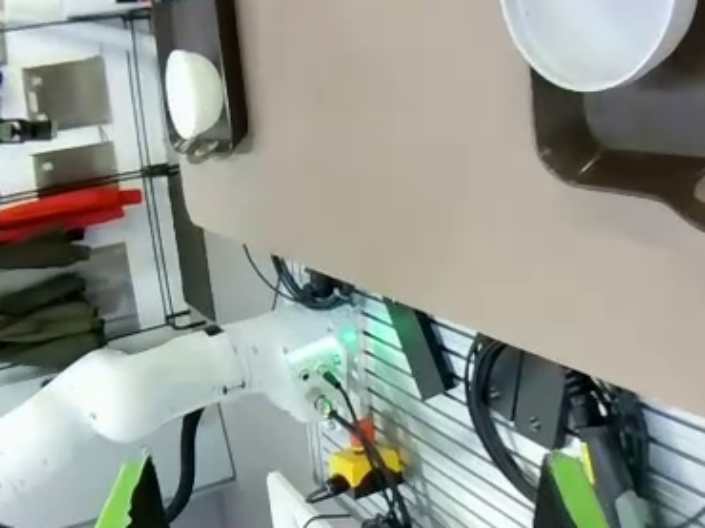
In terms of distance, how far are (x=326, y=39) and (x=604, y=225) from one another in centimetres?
34.6

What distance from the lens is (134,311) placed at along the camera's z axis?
163.17 inches

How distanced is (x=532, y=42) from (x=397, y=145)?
0.743ft

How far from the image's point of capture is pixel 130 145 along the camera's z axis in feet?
12.716

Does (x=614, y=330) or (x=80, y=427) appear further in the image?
(x=80, y=427)

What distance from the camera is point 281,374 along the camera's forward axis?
1.000m

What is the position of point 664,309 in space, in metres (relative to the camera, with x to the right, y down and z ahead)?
(0.175, 0.025, 0.361)

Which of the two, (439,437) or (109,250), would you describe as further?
(109,250)

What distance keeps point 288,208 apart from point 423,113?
0.957 ft

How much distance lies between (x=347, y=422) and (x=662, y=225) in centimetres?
71.3

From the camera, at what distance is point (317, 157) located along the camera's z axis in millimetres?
691

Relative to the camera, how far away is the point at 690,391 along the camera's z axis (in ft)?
1.160

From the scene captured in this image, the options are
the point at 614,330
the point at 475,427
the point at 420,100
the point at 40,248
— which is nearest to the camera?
the point at 614,330

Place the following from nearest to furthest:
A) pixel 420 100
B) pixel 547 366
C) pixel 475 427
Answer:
pixel 420 100, pixel 547 366, pixel 475 427

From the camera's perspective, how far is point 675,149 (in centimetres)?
33.1

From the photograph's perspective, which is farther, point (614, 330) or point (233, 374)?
point (233, 374)

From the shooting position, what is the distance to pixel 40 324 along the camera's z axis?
3.787 m

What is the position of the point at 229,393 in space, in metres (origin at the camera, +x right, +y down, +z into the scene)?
(-0.176, 0.186, 0.970)

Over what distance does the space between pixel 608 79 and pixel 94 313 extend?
13.154 feet

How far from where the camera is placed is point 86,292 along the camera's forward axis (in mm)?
3987

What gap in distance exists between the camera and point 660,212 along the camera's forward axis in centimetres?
34.9

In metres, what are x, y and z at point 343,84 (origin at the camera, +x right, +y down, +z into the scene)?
(-0.008, -0.163, 0.614)

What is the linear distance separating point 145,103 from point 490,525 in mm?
3568
